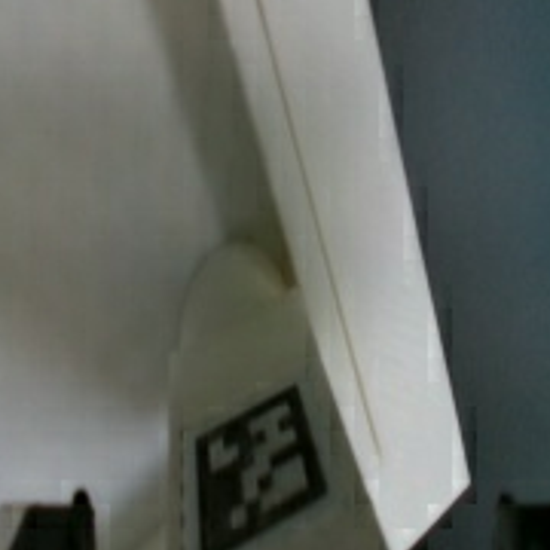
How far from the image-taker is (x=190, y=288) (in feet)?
0.429

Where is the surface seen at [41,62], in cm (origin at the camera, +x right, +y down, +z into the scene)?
(-5.7, -2.9, 11.6)

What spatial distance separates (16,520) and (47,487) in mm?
67

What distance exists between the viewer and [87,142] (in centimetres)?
12.1

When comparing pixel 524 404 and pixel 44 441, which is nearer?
pixel 44 441

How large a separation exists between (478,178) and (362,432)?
0.200 ft

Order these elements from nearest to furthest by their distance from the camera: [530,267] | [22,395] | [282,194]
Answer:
1. [282,194]
2. [22,395]
3. [530,267]

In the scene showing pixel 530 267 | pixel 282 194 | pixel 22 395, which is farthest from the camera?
pixel 530 267

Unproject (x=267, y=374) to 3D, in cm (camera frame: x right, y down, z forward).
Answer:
(-0.1, 1.0, 8.4)

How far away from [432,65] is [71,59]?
0.315 ft

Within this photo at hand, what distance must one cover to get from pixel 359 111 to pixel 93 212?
69 millimetres

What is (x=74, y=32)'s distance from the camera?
11.6 cm

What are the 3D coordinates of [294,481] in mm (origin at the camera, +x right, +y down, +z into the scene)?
(3, 18, 74)

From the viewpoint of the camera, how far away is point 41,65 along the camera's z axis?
11.6 cm

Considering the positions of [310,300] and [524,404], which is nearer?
[310,300]

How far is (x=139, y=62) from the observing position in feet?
0.394

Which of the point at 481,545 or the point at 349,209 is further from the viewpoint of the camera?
the point at 481,545

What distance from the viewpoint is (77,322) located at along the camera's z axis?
0.425ft

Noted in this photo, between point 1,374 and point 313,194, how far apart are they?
0.291 feet

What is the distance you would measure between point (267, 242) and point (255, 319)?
0.027 m

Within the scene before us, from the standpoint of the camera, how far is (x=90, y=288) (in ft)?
0.422

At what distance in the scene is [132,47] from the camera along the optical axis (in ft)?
0.391

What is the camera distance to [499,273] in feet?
0.510
